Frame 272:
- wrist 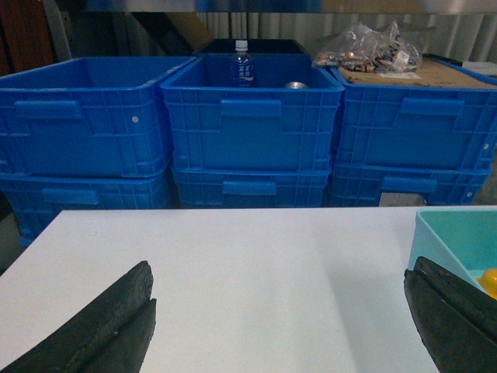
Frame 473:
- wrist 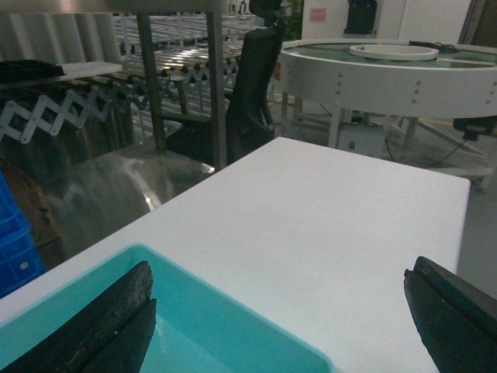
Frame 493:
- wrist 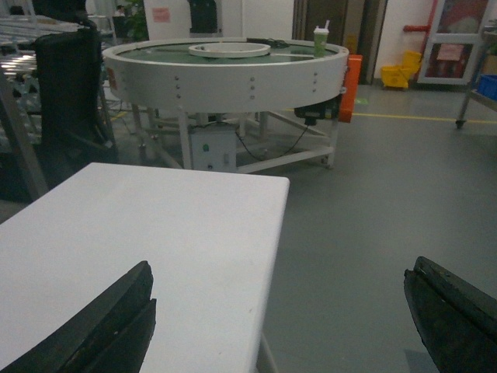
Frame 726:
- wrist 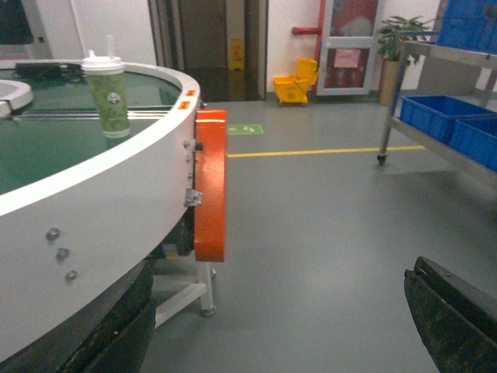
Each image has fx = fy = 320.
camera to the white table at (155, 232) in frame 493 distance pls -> 0.544 metres
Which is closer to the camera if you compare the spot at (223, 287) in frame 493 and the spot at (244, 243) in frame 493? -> The spot at (223, 287) in frame 493
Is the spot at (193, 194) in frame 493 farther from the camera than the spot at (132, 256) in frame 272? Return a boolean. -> True
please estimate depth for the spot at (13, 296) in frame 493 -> 0.420 metres
